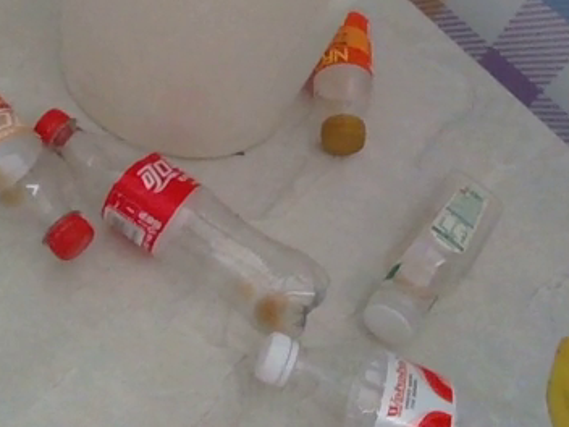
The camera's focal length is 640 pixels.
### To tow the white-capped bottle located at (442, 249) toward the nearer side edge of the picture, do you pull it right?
yes

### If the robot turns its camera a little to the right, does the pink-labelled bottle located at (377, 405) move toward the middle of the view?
yes

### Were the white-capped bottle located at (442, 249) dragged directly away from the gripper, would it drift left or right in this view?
right

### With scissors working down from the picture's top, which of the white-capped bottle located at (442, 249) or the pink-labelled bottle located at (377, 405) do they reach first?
the white-capped bottle

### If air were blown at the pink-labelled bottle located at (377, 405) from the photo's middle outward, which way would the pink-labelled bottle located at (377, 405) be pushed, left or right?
right

